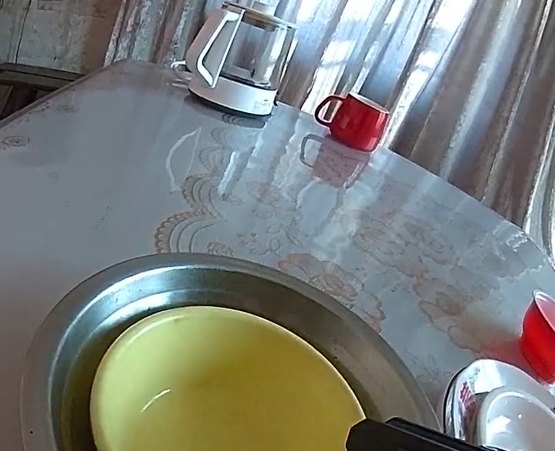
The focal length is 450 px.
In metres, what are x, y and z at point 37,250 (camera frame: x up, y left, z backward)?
(-0.009, 0.148, -0.248)

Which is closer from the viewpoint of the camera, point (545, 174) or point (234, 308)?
point (234, 308)

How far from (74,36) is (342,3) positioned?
116.2 centimetres

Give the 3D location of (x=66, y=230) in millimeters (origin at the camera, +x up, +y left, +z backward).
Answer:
(2, 140, -277)

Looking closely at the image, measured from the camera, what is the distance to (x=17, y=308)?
0.667ft

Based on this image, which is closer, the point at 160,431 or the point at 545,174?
the point at 160,431

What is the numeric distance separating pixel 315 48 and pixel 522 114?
900mm

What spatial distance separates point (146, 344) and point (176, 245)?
148 millimetres

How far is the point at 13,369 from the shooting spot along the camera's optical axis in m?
0.172

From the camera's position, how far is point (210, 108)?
2.125ft

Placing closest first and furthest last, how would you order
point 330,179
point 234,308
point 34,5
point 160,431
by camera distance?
point 160,431
point 234,308
point 330,179
point 34,5

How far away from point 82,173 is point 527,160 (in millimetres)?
1856

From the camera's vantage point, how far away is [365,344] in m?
0.215

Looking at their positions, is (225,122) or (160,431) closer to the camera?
(160,431)

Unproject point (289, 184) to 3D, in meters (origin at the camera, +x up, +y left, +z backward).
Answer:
(0.047, -0.014, -0.500)

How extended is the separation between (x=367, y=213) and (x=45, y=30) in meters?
1.930

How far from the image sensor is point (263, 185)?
0.465m

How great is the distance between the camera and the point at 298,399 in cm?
19.0

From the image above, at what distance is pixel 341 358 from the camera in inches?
8.47

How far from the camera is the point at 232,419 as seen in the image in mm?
178

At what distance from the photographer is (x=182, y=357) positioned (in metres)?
0.179

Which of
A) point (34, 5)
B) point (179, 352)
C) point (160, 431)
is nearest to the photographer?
point (160, 431)

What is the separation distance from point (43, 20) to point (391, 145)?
167.0 cm
